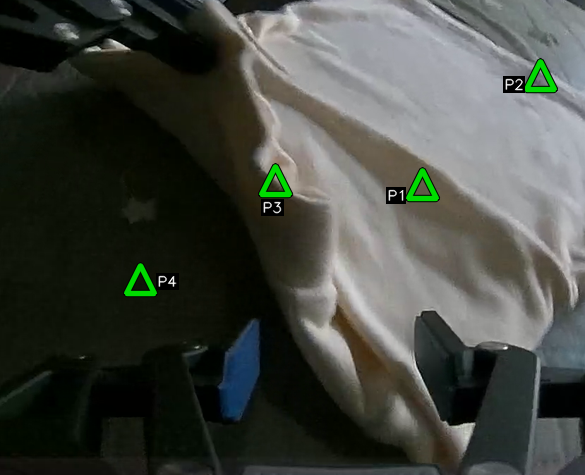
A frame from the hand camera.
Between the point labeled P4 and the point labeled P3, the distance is 0.08 m.
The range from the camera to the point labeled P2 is 0.36 m.
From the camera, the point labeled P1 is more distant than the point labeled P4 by 0.03 m.
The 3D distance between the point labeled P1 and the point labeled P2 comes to 0.21 m.
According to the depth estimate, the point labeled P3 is 0.16 m from the camera.
